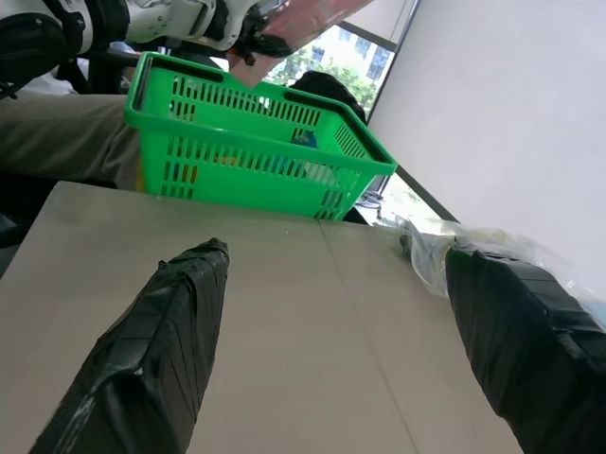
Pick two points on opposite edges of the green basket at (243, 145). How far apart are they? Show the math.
Physical size ~ 35.8 cm
Endpoints: (125, 116), (373, 178)
Size in the image = sqrt((373 - 125)**2 + (178 - 116)**2) = 256 px
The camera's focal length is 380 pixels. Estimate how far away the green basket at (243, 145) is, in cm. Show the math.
Depth = focal length * physical size / size in the image = 380 * 35.8 / 256 = 53.1 cm
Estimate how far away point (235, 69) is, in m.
0.54
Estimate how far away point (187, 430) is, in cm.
7.0
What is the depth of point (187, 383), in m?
0.07
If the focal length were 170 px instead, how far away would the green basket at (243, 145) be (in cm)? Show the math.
Depth = focal length * physical size / size in the image = 170 * 35.8 / 256 = 23.8 cm
